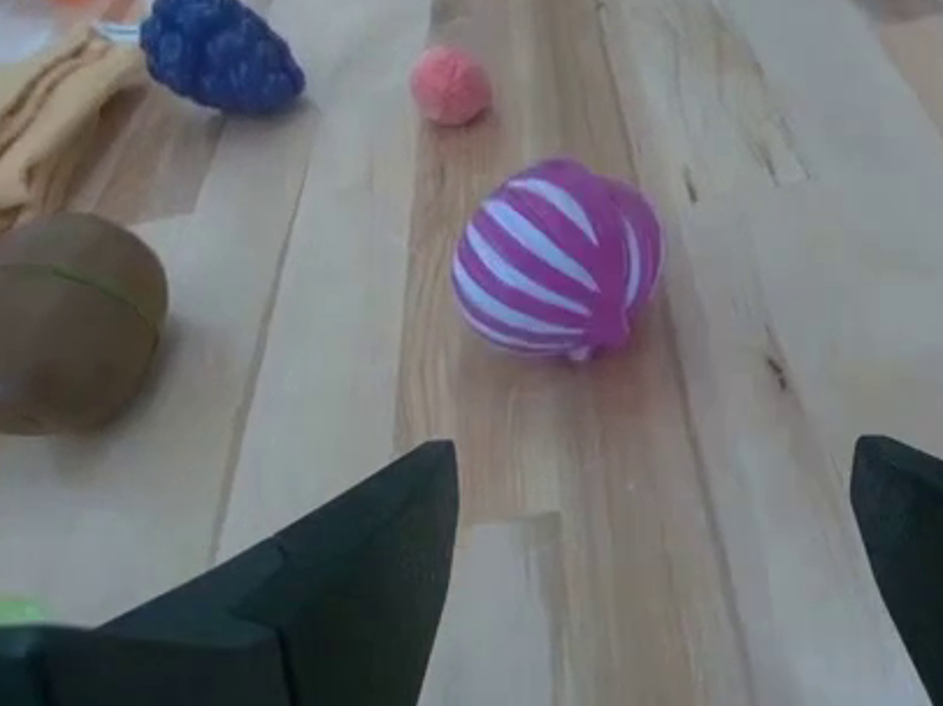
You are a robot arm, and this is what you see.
### How much approach distance remains between the fingertips and the striped ball? Give it in centimeters. Number only.
7.3

### which way to nudge the arm for the striped ball, left or right
left

### you need to point at the striped ball - up or down in your camera picture?
up

